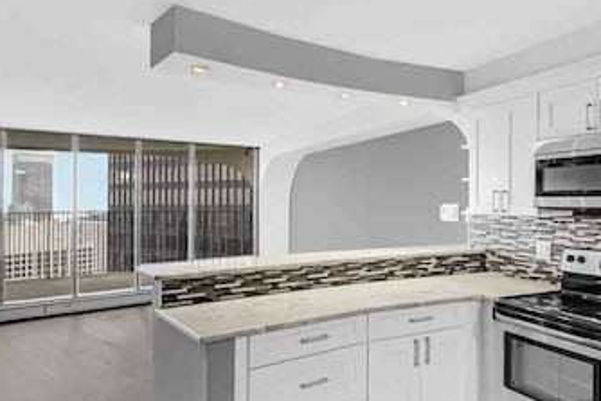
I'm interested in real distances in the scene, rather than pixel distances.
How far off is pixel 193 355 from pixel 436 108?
2.44 meters

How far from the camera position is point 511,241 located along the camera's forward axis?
3.58m

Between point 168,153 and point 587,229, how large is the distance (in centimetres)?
637

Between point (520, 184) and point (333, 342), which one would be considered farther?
point (520, 184)

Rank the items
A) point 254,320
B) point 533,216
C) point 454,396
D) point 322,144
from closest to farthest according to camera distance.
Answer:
1. point 254,320
2. point 454,396
3. point 533,216
4. point 322,144

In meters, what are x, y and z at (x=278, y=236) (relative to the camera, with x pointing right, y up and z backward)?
(-0.31, -0.56, -8.26)

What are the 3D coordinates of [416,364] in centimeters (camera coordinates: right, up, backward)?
(60, -85, -273)

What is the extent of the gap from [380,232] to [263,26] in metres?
3.88

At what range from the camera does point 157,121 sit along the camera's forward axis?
6.33 metres

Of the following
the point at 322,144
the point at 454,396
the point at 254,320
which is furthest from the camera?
the point at 322,144

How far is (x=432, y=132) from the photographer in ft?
18.6

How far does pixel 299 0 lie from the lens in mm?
2635

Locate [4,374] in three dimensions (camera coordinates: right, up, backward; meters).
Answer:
(-2.38, -1.43, -4.61)

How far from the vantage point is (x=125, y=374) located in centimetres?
450

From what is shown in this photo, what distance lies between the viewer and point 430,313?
2.78 meters

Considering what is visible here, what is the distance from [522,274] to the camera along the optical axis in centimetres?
346

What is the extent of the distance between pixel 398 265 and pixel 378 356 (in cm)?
96

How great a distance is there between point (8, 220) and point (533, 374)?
6664 millimetres

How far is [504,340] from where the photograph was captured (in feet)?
8.99

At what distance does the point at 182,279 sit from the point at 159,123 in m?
4.08

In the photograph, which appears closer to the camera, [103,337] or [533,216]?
[533,216]

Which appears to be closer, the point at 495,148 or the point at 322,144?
the point at 495,148

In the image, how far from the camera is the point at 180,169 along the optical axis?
330 inches
